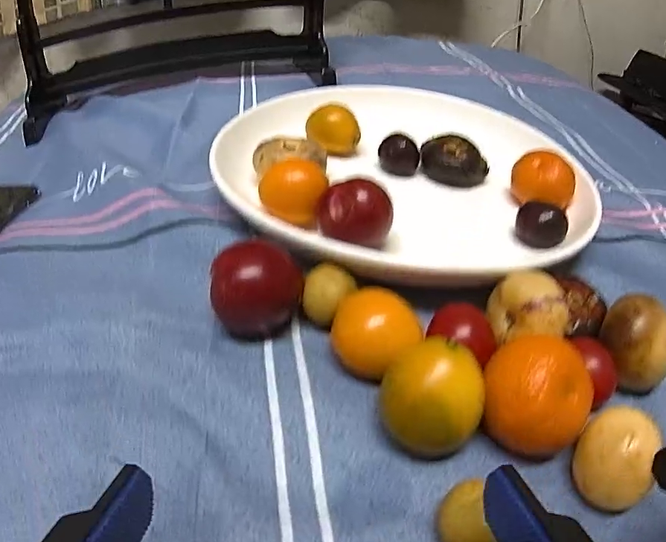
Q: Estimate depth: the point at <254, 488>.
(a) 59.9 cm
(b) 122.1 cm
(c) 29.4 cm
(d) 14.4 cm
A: d
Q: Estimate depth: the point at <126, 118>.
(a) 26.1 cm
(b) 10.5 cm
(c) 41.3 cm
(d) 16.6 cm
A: c
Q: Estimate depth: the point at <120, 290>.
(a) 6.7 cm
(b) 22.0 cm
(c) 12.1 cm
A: b
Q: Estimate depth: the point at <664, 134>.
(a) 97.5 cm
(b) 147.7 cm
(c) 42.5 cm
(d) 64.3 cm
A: a
